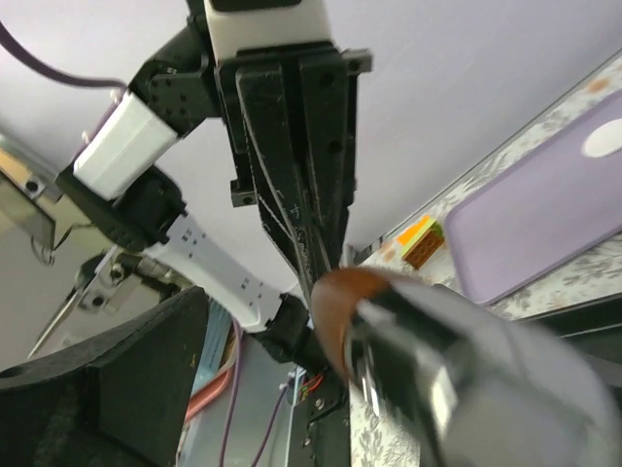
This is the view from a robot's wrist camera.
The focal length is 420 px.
Is it the surface at x=136, y=189 or the surface at x=330, y=255 that's closer to the camera? Answer in a sentence. -> That's the surface at x=330, y=255.
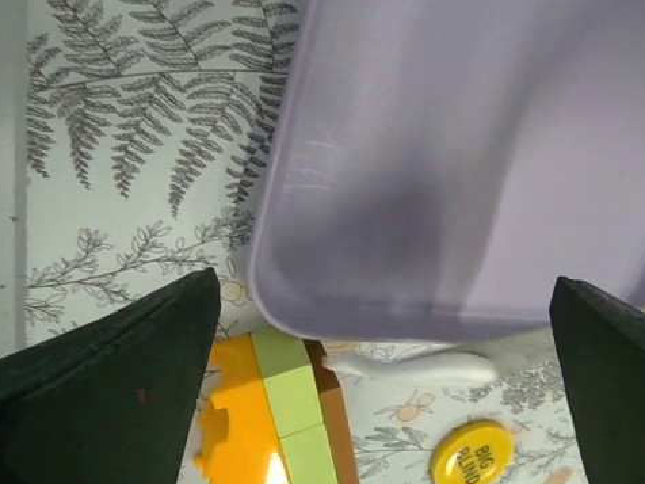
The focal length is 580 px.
Is it the surface at x=453, y=251 or the surface at x=57, y=243 that's closer to the camera? Answer in a sentence. -> That's the surface at x=57, y=243.
